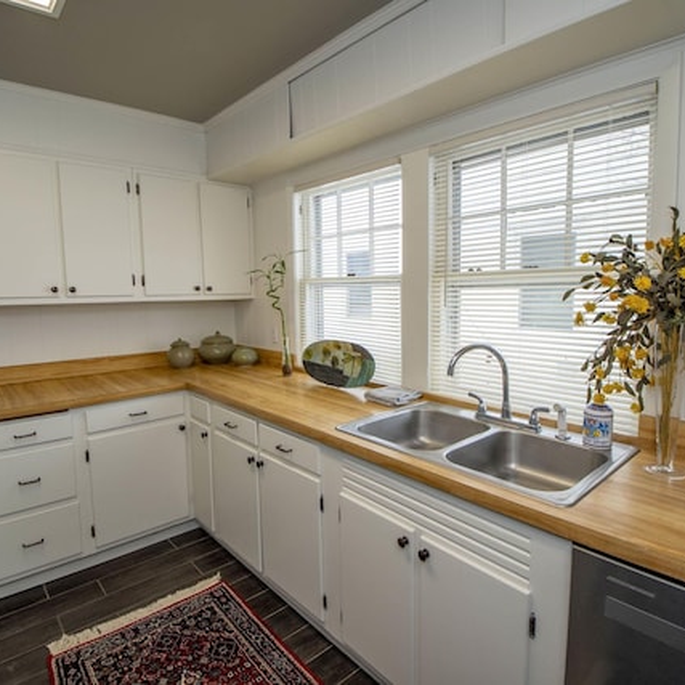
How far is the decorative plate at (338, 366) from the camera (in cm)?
242.6
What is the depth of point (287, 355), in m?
2.869
